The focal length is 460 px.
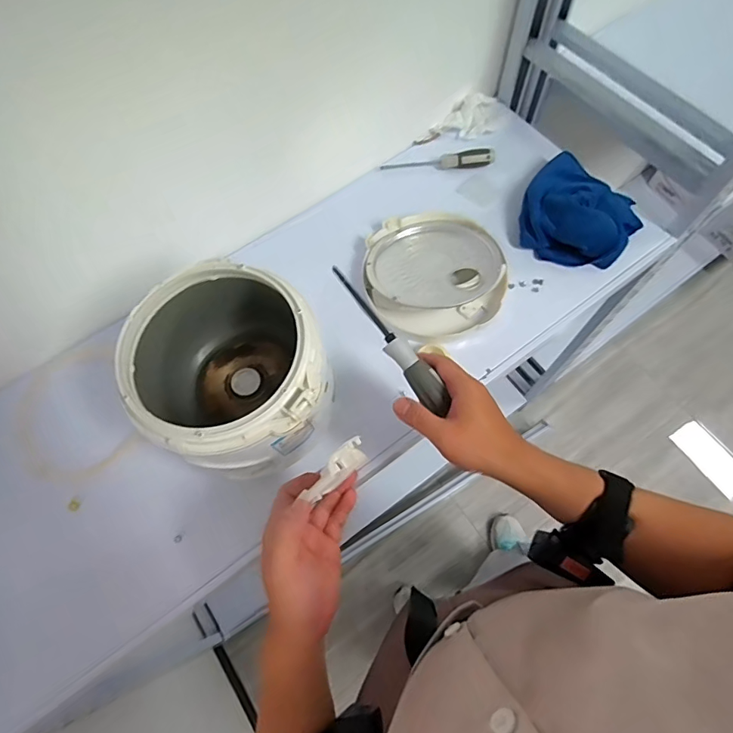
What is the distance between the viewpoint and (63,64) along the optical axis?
2.052 feet

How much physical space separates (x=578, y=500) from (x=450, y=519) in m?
1.107

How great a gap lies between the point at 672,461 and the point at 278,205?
65.77 inches

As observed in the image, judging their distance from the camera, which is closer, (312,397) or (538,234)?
(312,397)

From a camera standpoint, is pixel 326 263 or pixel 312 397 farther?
pixel 326 263

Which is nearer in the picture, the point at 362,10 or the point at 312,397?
the point at 312,397

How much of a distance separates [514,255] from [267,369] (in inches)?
16.72

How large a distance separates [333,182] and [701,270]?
63.25 inches

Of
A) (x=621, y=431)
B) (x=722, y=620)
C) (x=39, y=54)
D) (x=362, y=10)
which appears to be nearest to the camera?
(x=722, y=620)

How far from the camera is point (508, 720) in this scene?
264 millimetres

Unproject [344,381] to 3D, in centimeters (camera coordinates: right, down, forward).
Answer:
(-4.1, 2.9, 87.4)

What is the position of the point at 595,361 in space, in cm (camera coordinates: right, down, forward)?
(85.2, -1.8, 171.1)

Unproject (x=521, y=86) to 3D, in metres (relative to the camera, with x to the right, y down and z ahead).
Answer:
(0.280, -0.504, 0.829)

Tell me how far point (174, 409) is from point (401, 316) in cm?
32.4

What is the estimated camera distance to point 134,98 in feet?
2.255

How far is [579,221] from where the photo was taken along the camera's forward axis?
65.7 centimetres

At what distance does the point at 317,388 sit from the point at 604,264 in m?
0.502

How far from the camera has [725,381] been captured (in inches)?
64.40

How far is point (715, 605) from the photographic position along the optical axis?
24.0 cm

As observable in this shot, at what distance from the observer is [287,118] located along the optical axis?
2.547ft

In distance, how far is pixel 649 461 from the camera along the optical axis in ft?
5.480

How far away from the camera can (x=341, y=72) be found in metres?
0.749

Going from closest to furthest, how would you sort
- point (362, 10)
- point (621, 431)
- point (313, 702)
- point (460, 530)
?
point (313, 702) → point (362, 10) → point (460, 530) → point (621, 431)
